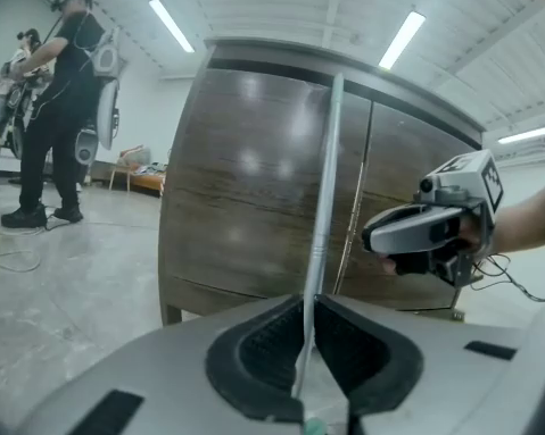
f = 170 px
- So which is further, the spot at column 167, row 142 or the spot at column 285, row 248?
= spot at column 167, row 142
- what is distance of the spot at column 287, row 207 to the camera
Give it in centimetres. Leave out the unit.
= 32.1
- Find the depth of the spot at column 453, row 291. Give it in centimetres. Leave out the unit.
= 29.0
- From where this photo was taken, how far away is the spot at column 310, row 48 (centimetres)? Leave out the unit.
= 26.8
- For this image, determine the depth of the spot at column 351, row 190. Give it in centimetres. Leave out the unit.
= 30.6
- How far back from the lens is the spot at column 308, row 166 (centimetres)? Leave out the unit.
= 30.9
